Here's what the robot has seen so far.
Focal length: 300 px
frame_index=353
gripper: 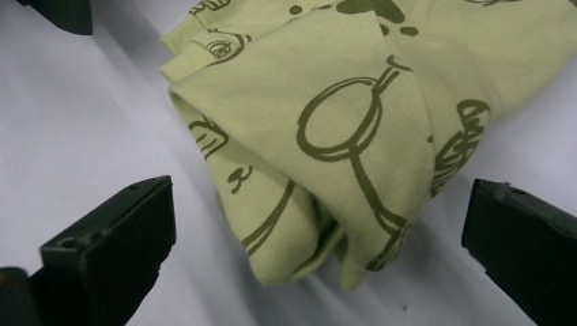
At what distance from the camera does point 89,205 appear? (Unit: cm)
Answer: 13.5
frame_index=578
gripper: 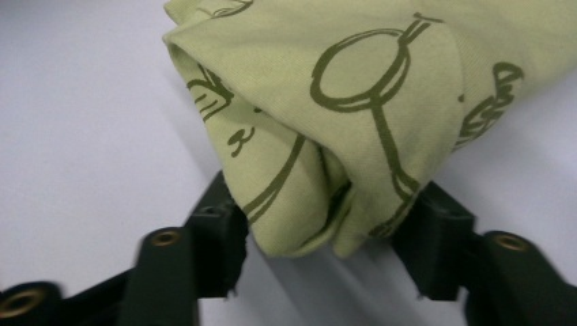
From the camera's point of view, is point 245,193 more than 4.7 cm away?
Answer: Yes
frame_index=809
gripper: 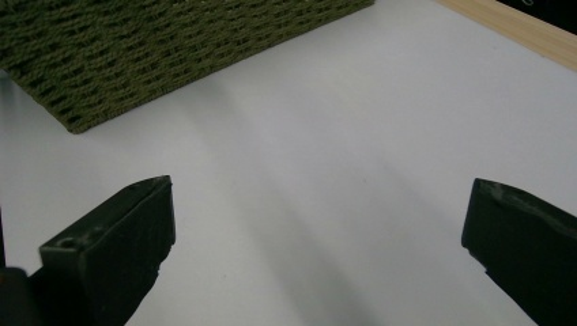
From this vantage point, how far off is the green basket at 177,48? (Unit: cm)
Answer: 28.1
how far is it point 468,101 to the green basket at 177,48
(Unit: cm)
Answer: 27.9
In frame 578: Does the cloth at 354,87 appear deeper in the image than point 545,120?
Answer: No
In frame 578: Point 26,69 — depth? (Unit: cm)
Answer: 15.4
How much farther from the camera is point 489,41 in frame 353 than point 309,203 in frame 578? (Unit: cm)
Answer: 4.4
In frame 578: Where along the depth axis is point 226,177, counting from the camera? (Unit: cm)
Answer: 6.7
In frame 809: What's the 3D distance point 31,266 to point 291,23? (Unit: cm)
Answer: 32.2
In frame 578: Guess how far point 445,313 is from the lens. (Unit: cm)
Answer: 8.2
